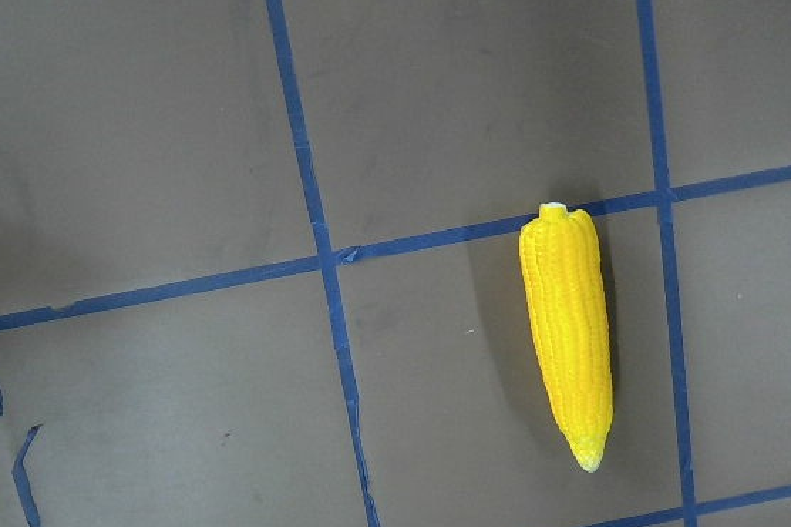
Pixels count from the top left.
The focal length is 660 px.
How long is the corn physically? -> 0.188 m end to end.
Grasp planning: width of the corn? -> Something like 0.048 m.
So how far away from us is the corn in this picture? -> It's 0.419 m away.
